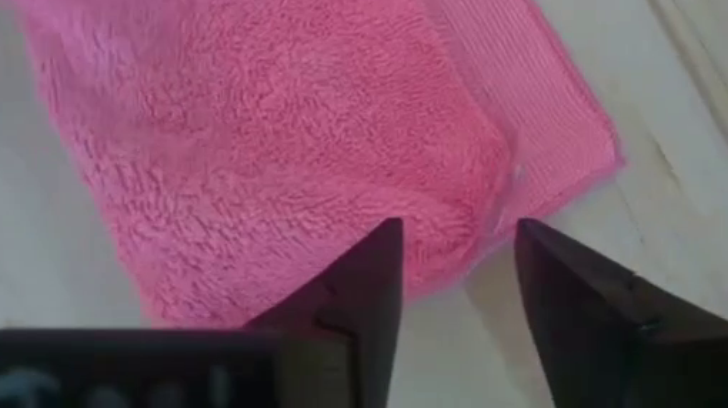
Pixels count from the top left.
How far do I shift left or right to line up with the pink towel located at [273, 82]?
1: left by 6.1 cm 2: right by 6.1 cm
Answer: 1
In the wrist image, what vertical offset does the pink towel located at [273, 82] have from the end effector's pointing axis?
1: down by 2.3 cm 2: up by 2.3 cm
Answer: 2
